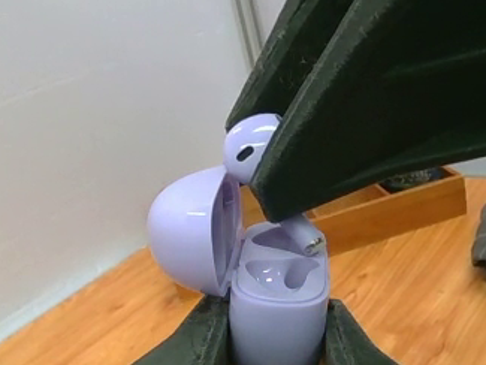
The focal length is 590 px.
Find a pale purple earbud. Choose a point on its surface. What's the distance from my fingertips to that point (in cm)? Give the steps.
Where the fingertips would meet: pixel (276, 305), depth ≈ 14.9 cm
Pale purple earbud: pixel (245, 144), depth ≈ 12.3 cm
Ahead = object depth - fingertip depth = 12.3 - 14.9 = -2.6 cm
Right of the fingertips ≈ -0.6 cm
Down from the fingertips ≈ -3.7 cm
Total distance = √(ahead² + right² + down²) = √((-2.6)² + (-0.6)² + (-3.7)²) = 4.6 cm
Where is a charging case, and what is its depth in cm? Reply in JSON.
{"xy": [278, 287], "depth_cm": 11.5}
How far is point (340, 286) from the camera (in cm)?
60.4
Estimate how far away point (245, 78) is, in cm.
99.5
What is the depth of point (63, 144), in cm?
73.2
